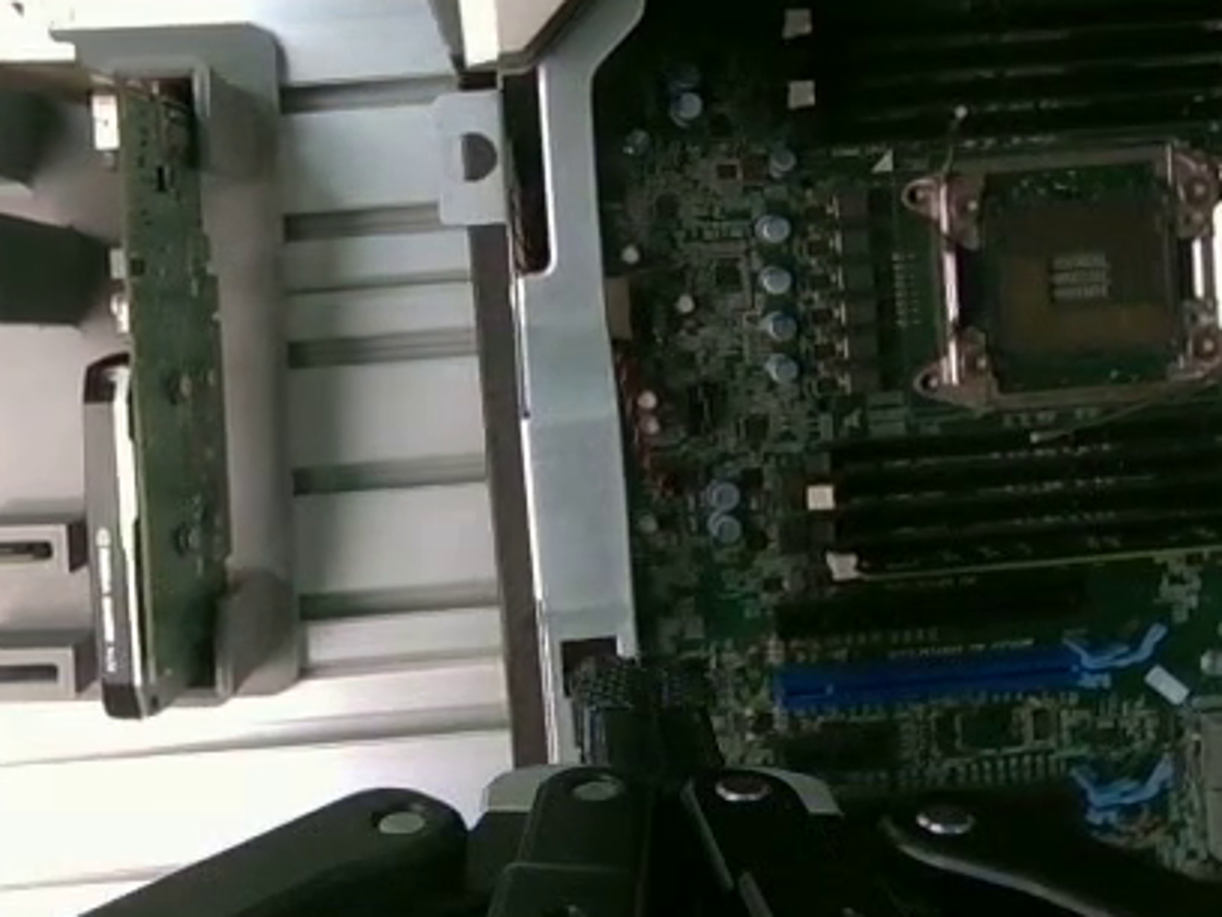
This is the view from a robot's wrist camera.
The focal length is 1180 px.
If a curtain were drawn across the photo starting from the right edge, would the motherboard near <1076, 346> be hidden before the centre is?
yes
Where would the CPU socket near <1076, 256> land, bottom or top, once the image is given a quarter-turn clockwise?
bottom
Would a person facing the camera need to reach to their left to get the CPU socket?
yes
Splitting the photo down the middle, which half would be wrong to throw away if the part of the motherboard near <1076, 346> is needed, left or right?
right
